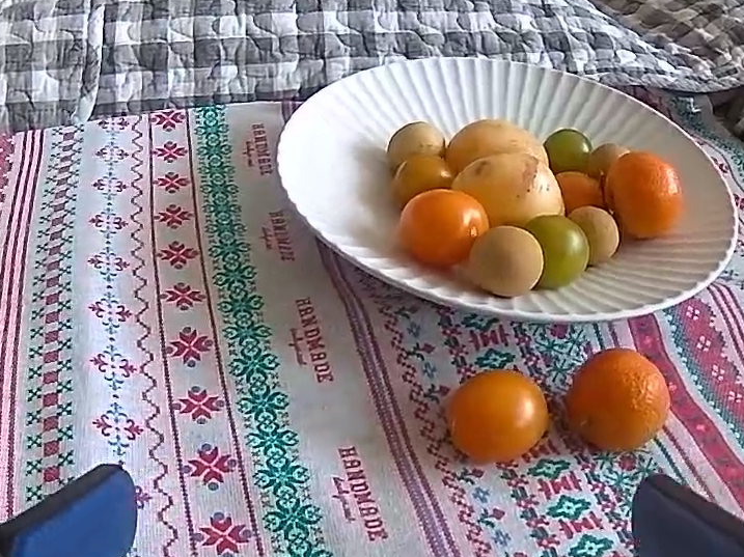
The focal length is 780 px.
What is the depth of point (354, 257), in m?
0.285
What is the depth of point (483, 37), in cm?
45.2
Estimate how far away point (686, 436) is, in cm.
28.4
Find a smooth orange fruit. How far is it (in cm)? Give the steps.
Location: (497, 415)
Edge pixels: (449, 422), (547, 409)
Size in pixels = sqrt((547 - 449)^2 + (422 - 409)^2) = 99 px
Real size ≈ 3.6 cm
Distance from the camera = focal length * real size / size in pixels = 780 * 3.6 / 99 = 28.4 cm
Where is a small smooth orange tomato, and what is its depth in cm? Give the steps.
Location: (439, 223)
Edge pixels: (415, 259), (463, 193)
Size in pixels = sqrt((463 - 415)^2 + (259 - 193)^2) = 82 px
Real size ≈ 3.2 cm
Distance from the camera = focal length * real size / size in pixels = 780 * 3.2 / 82 = 30.4 cm
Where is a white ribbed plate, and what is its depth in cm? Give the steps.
Location: (335, 176)
Edge pixels: (278, 150), (735, 227)
Size in pixels = sqrt((735 - 278)^2 + (227 - 150)^2) = 463 px
Real size ≈ 20.9 cm
Distance from the camera = focal length * real size / size in pixels = 780 * 20.9 / 463 = 35.2 cm
